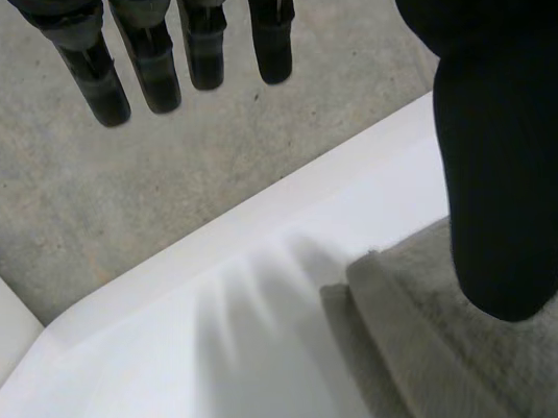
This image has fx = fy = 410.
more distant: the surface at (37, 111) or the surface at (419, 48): The surface at (419, 48)
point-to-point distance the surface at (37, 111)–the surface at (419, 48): 499 mm
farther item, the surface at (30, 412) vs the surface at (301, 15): The surface at (301, 15)
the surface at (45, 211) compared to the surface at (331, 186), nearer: The surface at (331, 186)
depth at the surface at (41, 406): 302 mm
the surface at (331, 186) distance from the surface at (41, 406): 307 mm
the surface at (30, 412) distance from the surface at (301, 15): 510 mm
